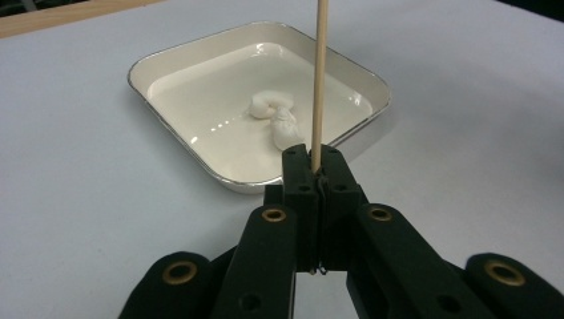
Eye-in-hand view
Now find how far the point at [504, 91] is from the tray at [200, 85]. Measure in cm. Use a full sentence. The direct distance between the tray at [200, 85] and the point at [504, 91] works out to 26.6 cm.
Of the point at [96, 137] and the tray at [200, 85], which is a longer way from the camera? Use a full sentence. Of the point at [96, 137] and the tray at [200, 85], the more distant from the viewpoint is the tray at [200, 85].
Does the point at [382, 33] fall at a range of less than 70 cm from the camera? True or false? True.
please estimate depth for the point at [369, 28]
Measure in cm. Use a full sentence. From the viewpoint of this photo, the point at [369, 28] is 31.8 cm away.
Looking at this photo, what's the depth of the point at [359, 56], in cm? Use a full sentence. The picture puts the point at [359, 56] at a depth of 27.7 cm.
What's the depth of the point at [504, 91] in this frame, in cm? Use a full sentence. Relative to the camera, the point at [504, 91] sits at a depth of 25.7 cm.
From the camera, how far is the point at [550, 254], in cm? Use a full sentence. The picture puts the point at [550, 254] at a depth of 15.6 cm.
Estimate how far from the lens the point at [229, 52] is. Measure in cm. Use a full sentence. Looking through the camera, the point at [229, 52] is about 25.8 cm away.
